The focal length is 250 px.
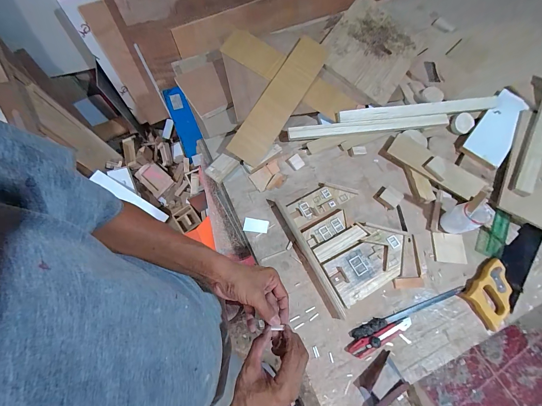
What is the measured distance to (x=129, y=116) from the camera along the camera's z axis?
152.8 centimetres

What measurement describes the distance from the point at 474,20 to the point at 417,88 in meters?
0.457

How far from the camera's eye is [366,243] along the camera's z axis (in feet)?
2.091

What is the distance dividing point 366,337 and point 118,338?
0.540m

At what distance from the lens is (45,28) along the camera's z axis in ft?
3.914

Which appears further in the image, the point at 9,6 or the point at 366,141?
the point at 9,6

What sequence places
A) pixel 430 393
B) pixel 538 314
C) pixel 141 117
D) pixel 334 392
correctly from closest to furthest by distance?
pixel 334 392 < pixel 430 393 < pixel 538 314 < pixel 141 117

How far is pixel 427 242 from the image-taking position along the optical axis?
677 mm

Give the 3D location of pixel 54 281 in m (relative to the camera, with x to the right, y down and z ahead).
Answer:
(-0.162, 0.058, 0.187)

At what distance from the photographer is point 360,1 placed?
0.848 meters

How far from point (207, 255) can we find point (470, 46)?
1.168 metres

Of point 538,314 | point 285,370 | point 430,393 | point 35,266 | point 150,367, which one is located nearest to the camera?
point 35,266

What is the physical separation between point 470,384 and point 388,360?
0.899 meters

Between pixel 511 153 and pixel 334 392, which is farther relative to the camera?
pixel 511 153

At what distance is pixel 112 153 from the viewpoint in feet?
4.905

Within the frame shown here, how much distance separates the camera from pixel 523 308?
62.9 cm

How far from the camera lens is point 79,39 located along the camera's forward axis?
4.043 ft

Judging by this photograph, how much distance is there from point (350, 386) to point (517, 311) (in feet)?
1.510

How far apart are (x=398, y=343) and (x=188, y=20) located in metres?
1.525

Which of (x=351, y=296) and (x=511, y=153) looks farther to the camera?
(x=511, y=153)

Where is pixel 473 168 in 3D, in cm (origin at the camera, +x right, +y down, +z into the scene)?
(60.2, -10.3, 74.6)

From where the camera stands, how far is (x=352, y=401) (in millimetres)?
548

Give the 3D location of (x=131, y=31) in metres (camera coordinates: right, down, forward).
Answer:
(-0.641, -0.788, 1.156)
